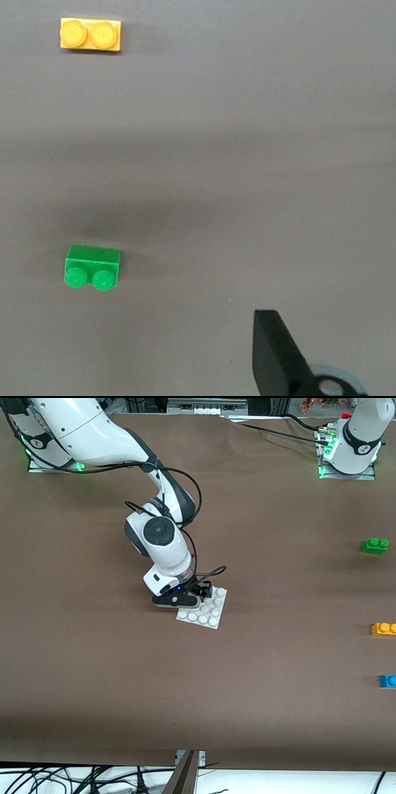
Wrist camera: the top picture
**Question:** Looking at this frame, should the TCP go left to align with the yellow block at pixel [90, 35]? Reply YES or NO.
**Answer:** YES

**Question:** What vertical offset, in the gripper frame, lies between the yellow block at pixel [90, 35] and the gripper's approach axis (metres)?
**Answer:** up by 0.145 meters

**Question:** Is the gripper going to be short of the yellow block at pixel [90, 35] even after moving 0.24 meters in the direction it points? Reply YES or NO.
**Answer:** YES

